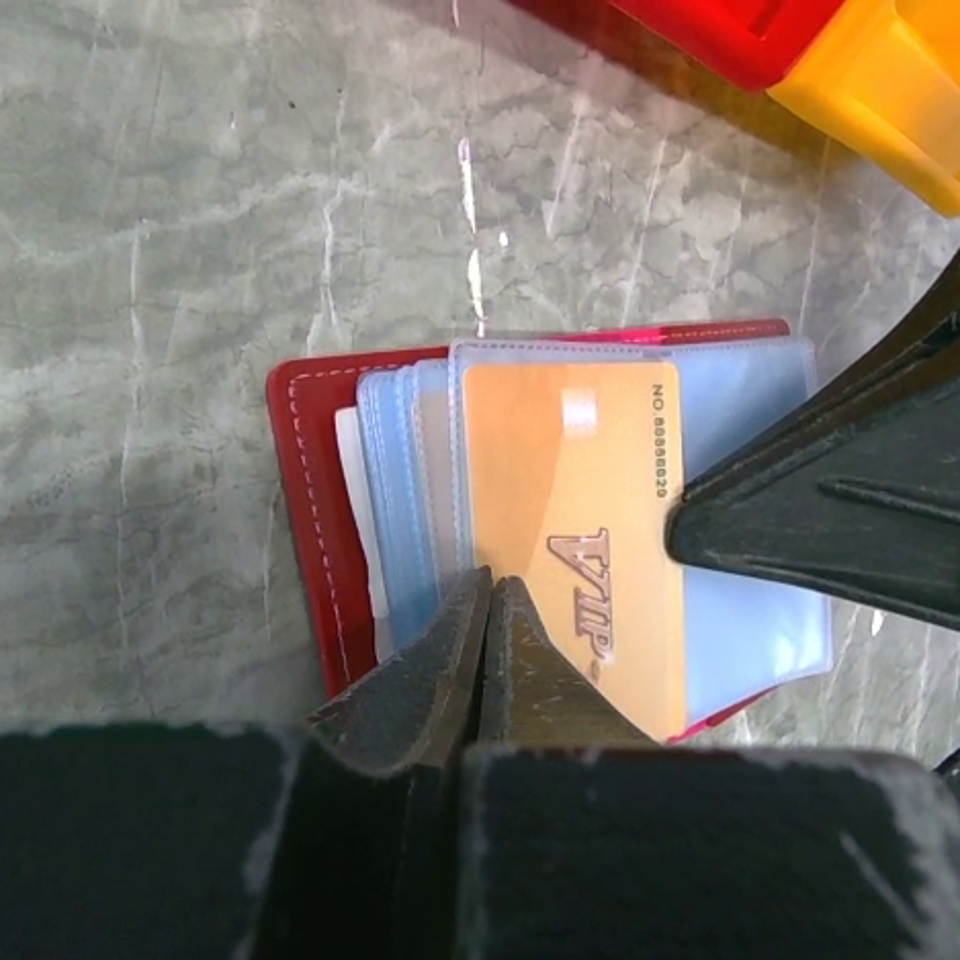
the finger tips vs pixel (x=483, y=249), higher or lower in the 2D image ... Lower
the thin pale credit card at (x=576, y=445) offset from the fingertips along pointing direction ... 3.2 centimetres
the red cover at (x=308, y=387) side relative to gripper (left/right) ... Left
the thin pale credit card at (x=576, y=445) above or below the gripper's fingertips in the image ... Above
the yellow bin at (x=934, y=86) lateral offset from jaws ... Right 11.2 centimetres
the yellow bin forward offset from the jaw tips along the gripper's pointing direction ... 13.6 centimetres
